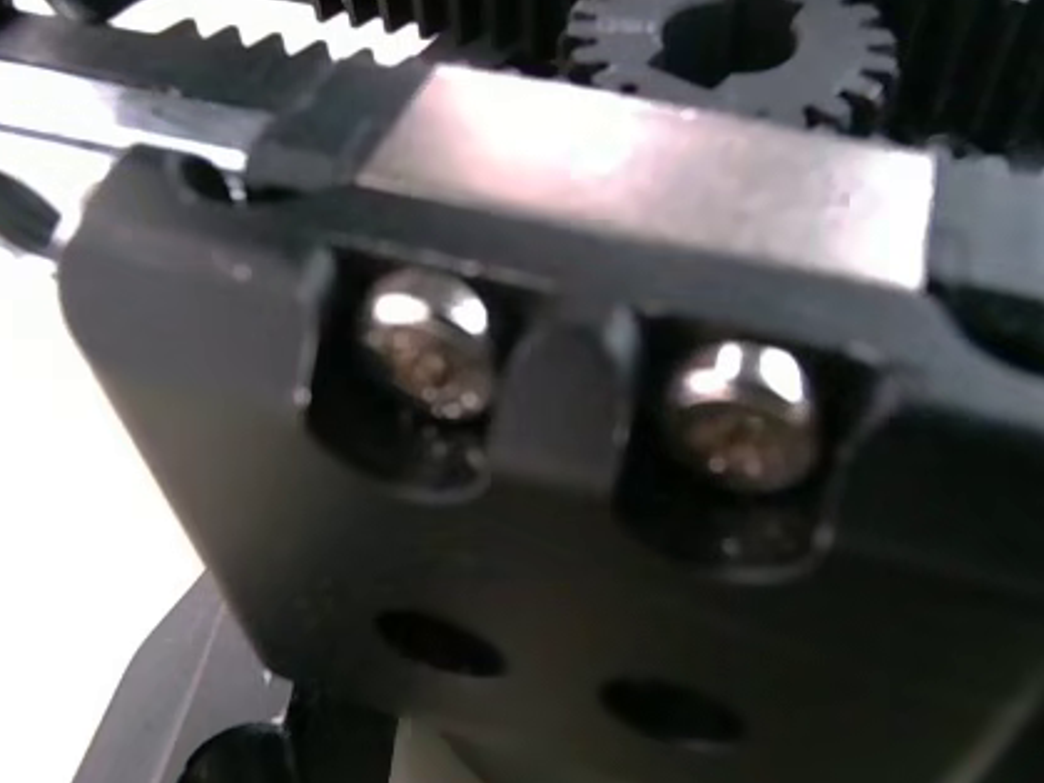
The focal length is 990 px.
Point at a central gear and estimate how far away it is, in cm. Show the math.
Position in the image: (716, 31)
Opposite edges: (579, 2), (895, 64)
Span in the image = √((895 − 579)² + (64 − 2)²) = 322 px
Real span ≈ 2.0 cm
Depth = focal length × real span ÷ span in the image = 990 × 2.0 ÷ 322 = 6.1 cm
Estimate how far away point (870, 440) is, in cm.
4.8
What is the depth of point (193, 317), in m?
0.053
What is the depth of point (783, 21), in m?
0.064
